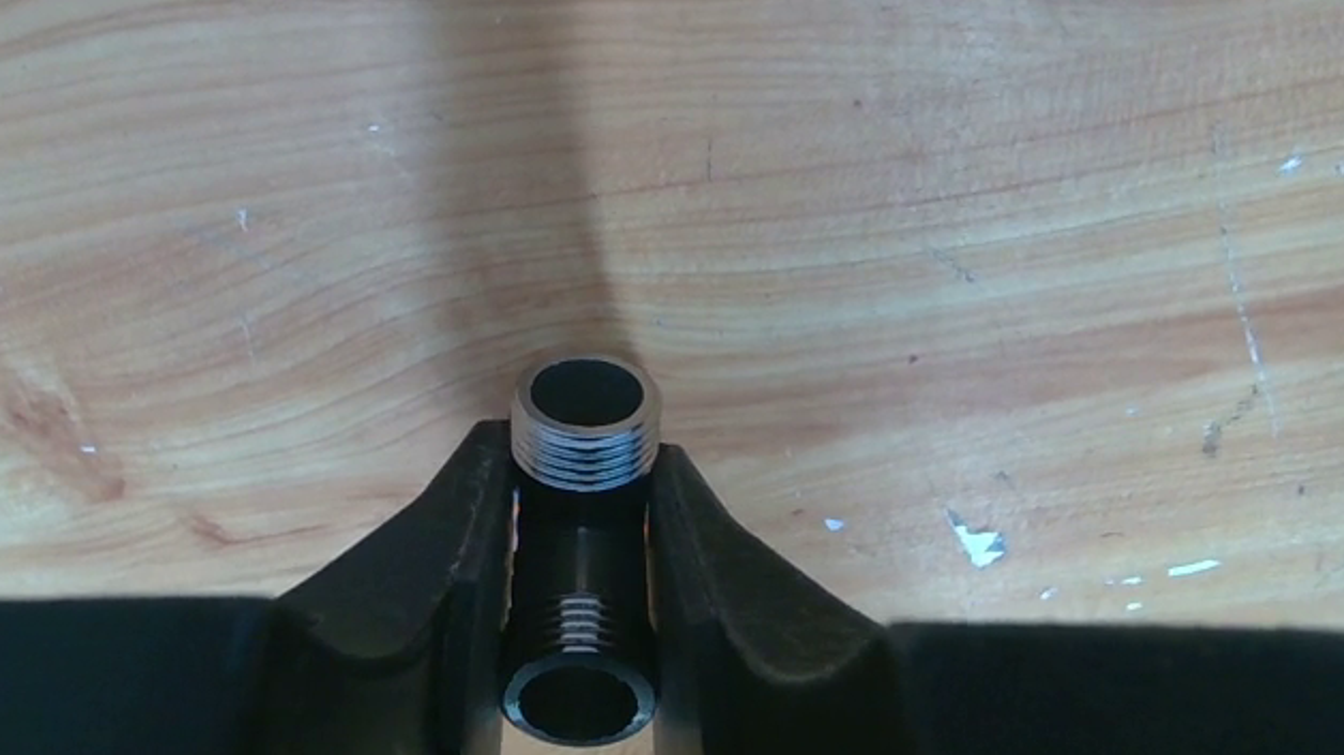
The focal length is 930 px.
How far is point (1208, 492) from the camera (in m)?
0.16
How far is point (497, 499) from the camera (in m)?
0.12
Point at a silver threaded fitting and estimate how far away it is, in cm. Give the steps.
Pixel: (589, 396)
Edge pixels: (512, 423), (658, 423)
Apparent span = 658 - 512 = 146 px
Real span ≈ 2.0 cm
Distance = focal length · real span / apparent span = 930 · 2.0 / 146 = 12.7 cm
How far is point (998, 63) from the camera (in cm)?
12.2
